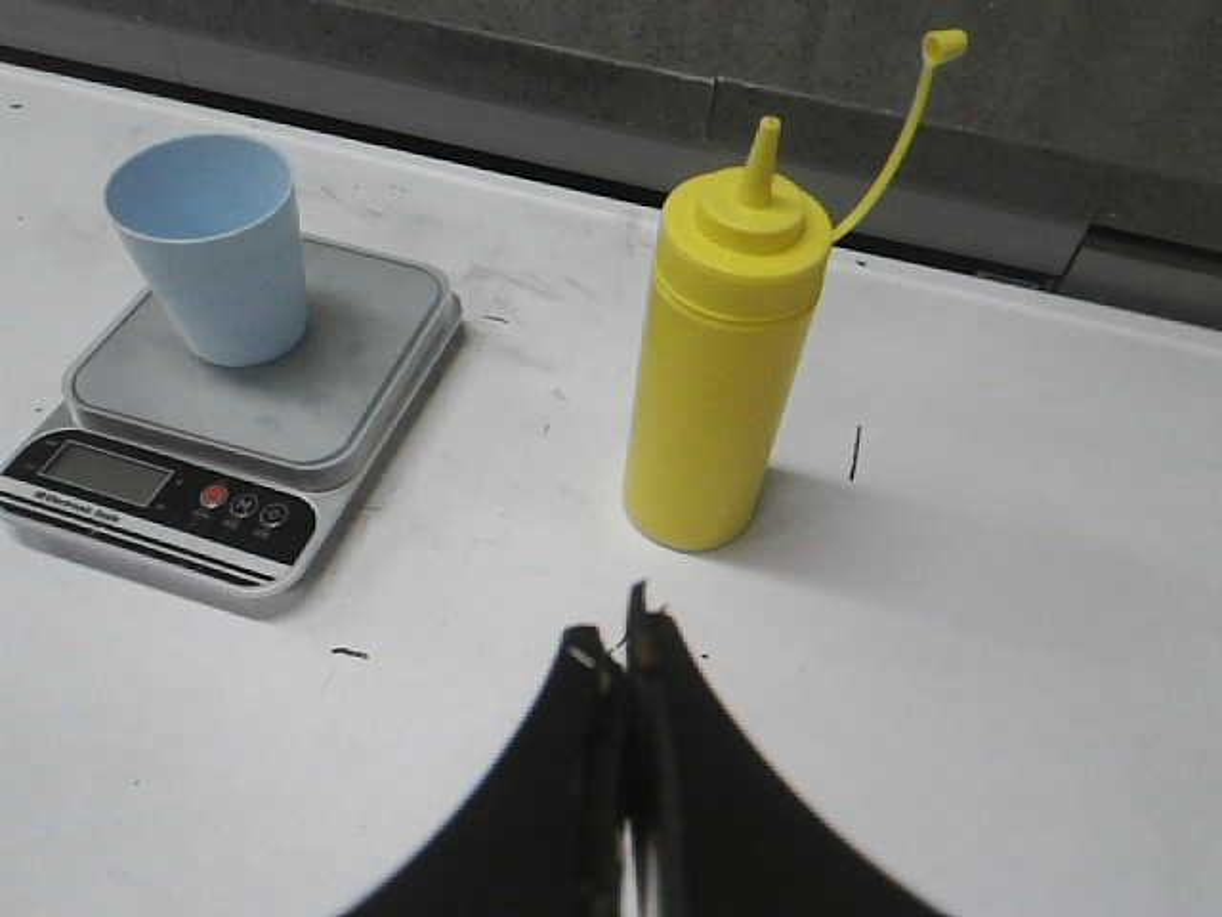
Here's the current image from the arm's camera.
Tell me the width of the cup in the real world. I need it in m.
~0.069 m
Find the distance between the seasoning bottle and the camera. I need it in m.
~0.343 m
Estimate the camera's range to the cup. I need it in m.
~0.374 m
